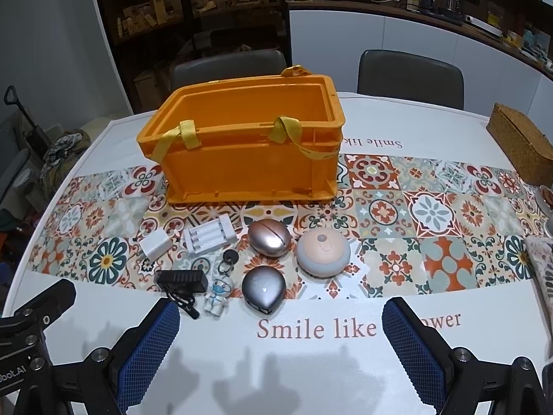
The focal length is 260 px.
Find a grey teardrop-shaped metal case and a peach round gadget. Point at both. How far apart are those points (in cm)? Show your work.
Grey teardrop-shaped metal case: at (263, 284), depth: about 30.6 cm
Peach round gadget: at (321, 251), depth: about 32.2 cm
Offset across the image: about 8.2 cm
Depth offset = 32.2 - 30.6 = 1.6 cm
Total distance = sqrt(offset across the image^2 + depth offset^2) = sqrt(8.2^2 + 1.6^2) = 8.4 cm
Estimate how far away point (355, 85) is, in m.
0.997
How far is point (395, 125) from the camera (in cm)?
55.2
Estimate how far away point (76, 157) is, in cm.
103.9
